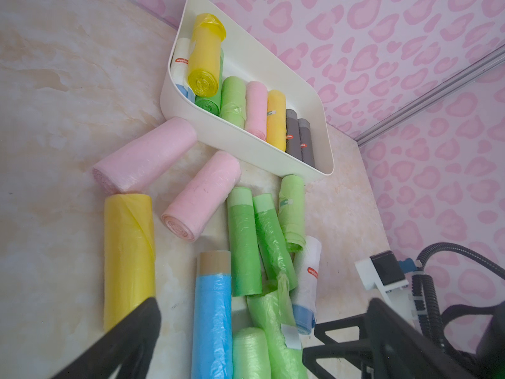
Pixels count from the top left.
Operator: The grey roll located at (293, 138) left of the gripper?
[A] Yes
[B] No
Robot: B
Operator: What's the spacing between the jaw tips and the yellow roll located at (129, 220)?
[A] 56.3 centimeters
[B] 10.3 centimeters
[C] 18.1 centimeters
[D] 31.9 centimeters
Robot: C
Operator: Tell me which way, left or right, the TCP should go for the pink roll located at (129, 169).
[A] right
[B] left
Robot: B
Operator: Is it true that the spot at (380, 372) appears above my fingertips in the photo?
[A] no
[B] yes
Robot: A
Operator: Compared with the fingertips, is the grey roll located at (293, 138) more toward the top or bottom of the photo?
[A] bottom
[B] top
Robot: B
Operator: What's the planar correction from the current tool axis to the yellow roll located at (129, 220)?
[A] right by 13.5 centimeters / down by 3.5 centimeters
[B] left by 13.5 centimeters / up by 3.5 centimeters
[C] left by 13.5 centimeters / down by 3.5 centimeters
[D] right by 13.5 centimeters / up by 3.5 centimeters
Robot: C
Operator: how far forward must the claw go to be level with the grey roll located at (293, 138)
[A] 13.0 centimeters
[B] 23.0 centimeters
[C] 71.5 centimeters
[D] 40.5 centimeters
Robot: D
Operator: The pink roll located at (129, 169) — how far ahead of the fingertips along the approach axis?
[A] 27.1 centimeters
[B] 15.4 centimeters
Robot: B
